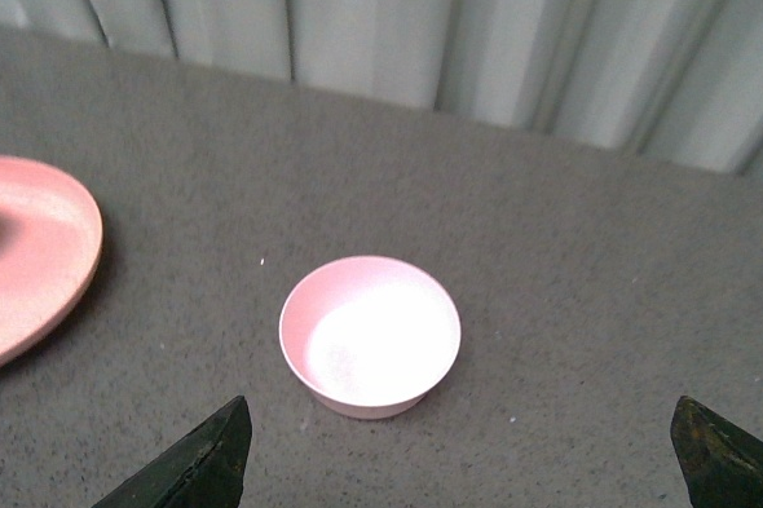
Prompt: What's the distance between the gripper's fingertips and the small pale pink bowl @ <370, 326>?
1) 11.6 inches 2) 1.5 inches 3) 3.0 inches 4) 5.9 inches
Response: 1

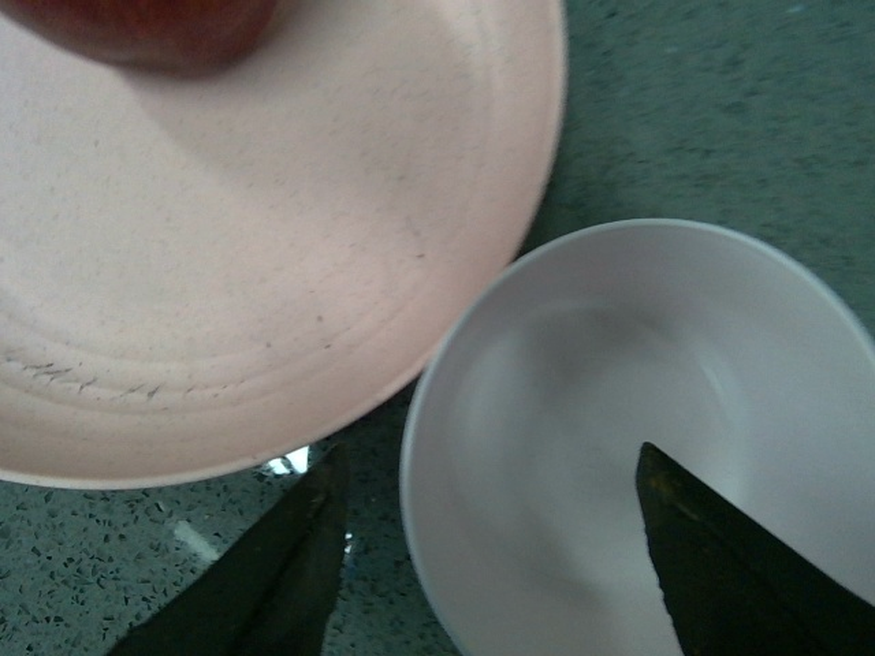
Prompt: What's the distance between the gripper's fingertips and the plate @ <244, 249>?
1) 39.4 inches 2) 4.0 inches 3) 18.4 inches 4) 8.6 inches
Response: 2

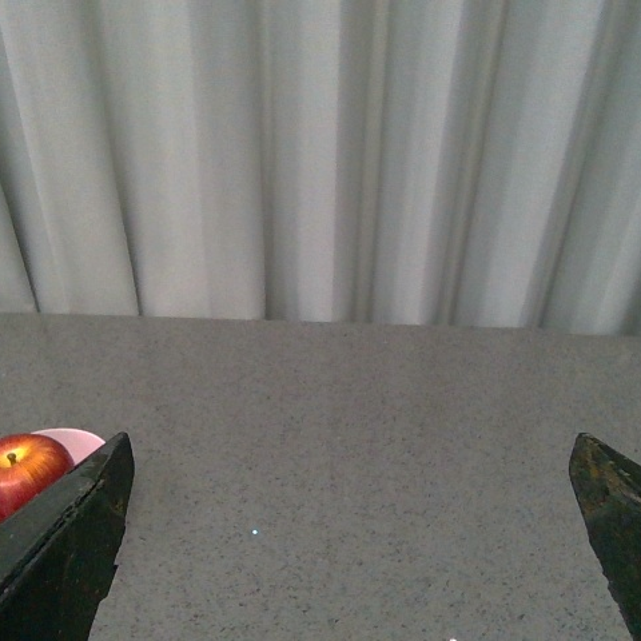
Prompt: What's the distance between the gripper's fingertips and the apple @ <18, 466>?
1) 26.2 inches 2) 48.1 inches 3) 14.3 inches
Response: 3

